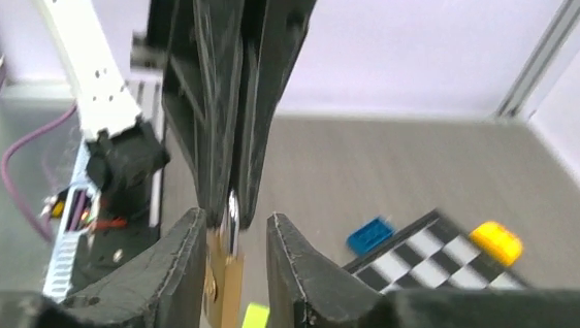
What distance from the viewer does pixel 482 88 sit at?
968 mm

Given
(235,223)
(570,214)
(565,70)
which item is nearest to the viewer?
(235,223)

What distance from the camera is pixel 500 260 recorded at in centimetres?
62.9

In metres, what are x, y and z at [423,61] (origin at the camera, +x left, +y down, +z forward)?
(-0.255, -0.199, 0.897)

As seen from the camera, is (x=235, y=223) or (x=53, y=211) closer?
(x=235, y=223)

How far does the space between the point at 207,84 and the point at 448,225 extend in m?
0.574

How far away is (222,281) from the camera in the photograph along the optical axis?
0.536 feet

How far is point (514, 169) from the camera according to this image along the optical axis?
82.0 centimetres

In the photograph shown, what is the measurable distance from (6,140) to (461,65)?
838 mm

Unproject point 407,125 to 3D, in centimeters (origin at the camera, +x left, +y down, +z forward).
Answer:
(-21.6, -7.2, 86.5)

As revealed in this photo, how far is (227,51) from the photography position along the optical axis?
6.39 inches

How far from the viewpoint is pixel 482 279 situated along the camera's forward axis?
0.602 m

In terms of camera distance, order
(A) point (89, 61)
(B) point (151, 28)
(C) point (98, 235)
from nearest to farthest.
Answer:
1. (B) point (151, 28)
2. (A) point (89, 61)
3. (C) point (98, 235)

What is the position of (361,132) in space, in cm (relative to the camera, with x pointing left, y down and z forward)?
(-12.7, -5.7, 82.7)

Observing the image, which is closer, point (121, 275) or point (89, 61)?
point (121, 275)

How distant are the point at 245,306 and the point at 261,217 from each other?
145 millimetres

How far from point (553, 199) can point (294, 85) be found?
1.605 feet

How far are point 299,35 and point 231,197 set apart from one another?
0.067 meters

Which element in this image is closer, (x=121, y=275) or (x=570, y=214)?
(x=121, y=275)

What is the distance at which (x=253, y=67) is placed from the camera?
0.168m

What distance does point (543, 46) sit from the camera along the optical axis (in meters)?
0.905

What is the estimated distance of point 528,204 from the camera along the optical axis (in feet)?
2.488

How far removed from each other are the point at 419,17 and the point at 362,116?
0.200m
